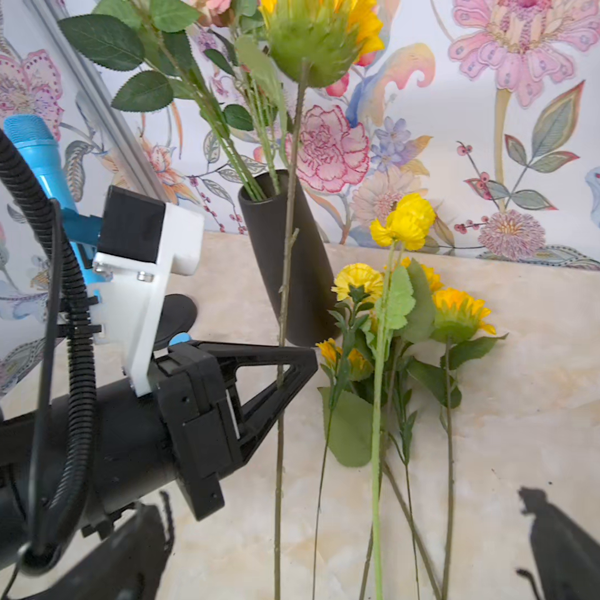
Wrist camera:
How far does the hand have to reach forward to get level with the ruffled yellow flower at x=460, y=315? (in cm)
33.5

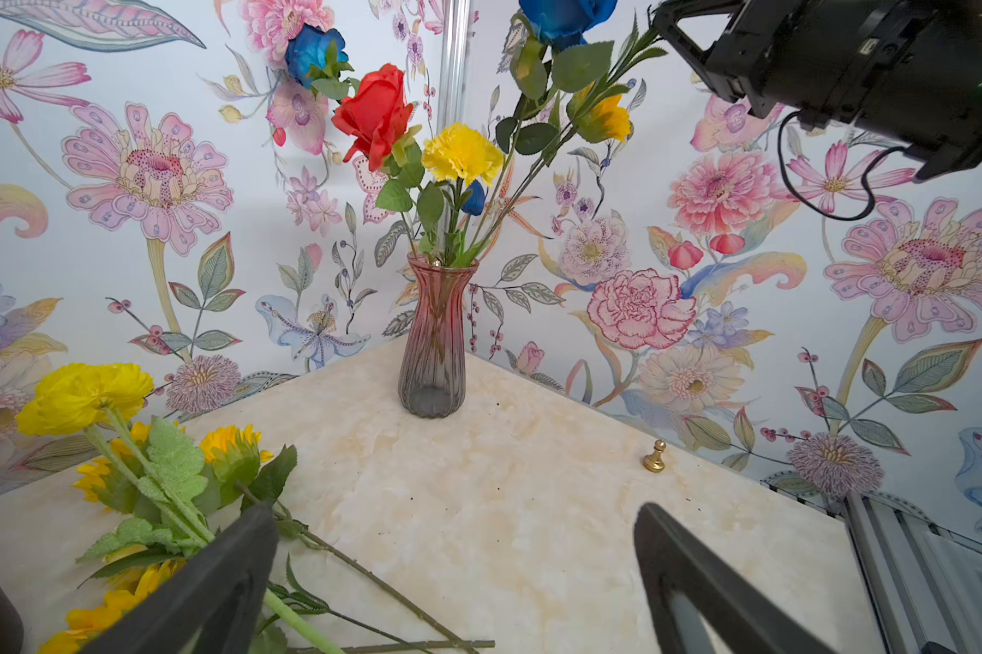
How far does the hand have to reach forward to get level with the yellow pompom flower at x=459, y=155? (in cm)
30.2

